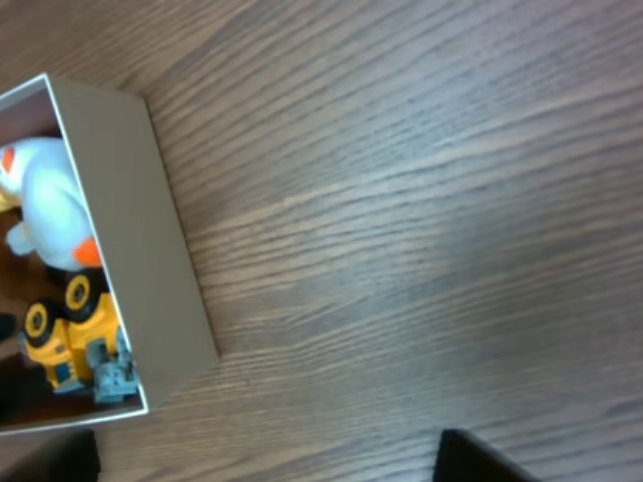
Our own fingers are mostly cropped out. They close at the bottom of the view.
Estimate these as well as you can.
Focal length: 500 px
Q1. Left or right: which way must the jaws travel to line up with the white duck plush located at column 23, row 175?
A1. left

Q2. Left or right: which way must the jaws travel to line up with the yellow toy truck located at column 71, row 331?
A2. left

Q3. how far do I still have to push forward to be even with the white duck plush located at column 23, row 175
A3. 25.1 cm

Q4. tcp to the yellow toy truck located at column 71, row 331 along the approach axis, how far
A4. 20.4 cm

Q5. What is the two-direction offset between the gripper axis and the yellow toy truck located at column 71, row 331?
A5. 12.1 cm to the left, then 9.4 cm down

